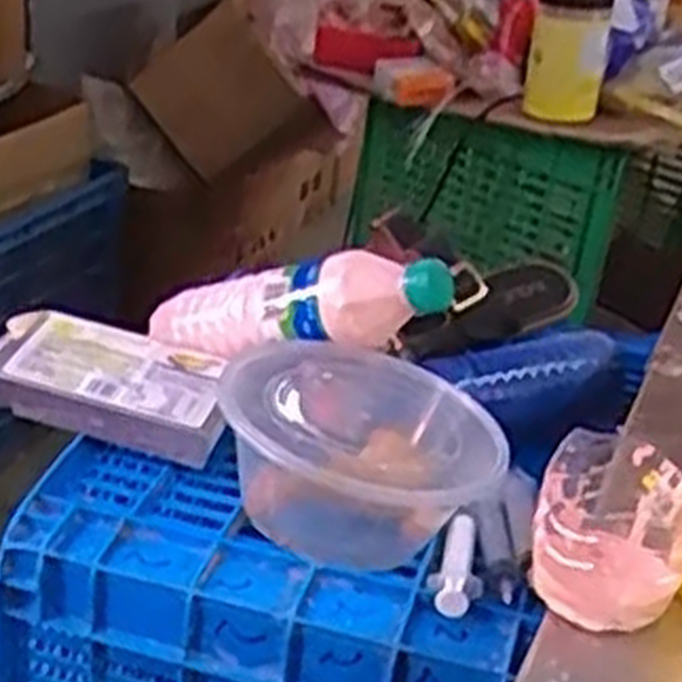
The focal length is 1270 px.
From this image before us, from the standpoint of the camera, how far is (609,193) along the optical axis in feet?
5.185

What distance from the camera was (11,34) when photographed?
2086 mm

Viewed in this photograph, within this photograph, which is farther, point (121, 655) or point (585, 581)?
point (121, 655)

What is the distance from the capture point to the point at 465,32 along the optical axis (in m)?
1.716

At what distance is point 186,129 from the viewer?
248.1 cm

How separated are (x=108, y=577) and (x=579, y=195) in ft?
3.448

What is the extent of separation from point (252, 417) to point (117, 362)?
17.6 centimetres

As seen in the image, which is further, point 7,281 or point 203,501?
point 7,281

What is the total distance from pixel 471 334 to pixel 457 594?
25.9cm

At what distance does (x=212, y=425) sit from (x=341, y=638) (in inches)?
6.95

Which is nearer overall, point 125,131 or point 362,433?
point 362,433

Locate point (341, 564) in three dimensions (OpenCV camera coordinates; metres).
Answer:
(0.000, 0.130, 0.731)

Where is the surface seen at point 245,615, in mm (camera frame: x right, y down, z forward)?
(-53, 154, 698)

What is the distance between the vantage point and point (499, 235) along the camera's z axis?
181.2 centimetres

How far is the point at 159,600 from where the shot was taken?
70.8 cm

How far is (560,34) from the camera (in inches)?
60.85

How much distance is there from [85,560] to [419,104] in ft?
3.145

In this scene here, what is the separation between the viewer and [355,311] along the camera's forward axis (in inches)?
32.74

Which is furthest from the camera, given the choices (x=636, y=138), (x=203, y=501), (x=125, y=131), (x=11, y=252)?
(x=125, y=131)

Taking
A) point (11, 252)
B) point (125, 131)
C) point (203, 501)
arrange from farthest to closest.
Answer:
1. point (125, 131)
2. point (11, 252)
3. point (203, 501)

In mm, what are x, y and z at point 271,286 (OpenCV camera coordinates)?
(-47, -36, 845)

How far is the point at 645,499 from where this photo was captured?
543mm

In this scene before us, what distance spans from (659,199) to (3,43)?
1098 millimetres
